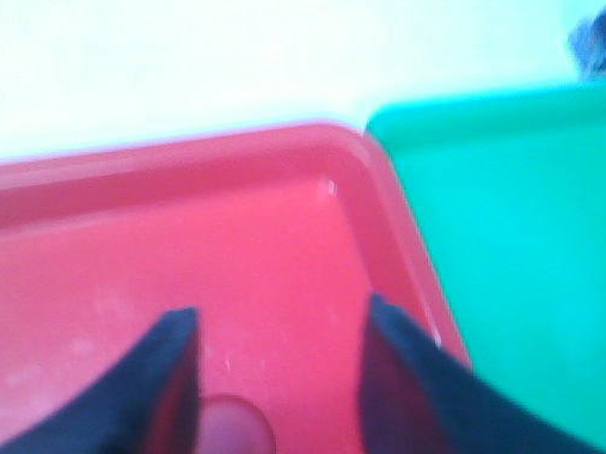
1. As seen in the photo, which lies farther from the camera: pixel (x=209, y=280) or pixel (x=209, y=98)? Reply in plain English.
The farther one is pixel (x=209, y=98).
2. What distance is pixel (x=421, y=183) from the camera at? Reply in plain English.
About 377 mm from the camera.
3. How far back from the lens is pixel (x=543, y=253)? Reply in plain English.
382 mm from the camera.
4. what is distance of pixel (x=545, y=222) to the camera
Reply in plain English.
Roughly 393 mm.
